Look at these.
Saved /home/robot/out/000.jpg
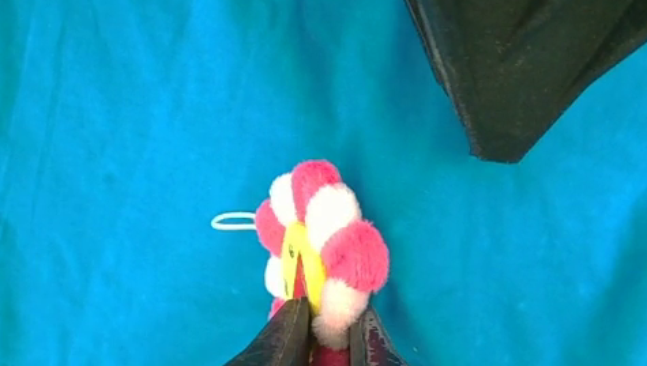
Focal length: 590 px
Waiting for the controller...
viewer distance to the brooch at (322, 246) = 13.7 cm
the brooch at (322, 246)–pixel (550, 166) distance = 9.6 cm
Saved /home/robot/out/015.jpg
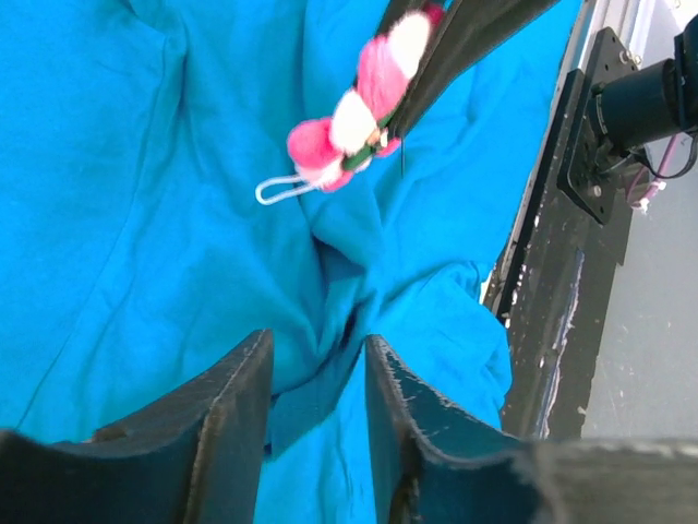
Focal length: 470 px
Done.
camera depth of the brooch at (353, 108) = 13.1 cm
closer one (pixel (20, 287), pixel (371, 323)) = pixel (20, 287)
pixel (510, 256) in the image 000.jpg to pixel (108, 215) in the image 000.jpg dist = 13.5 cm
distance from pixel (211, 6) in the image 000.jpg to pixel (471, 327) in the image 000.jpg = 13.6 cm
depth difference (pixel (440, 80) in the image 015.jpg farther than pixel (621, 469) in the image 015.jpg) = 11.0 cm
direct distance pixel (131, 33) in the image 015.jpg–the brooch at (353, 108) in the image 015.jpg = 13.6 cm
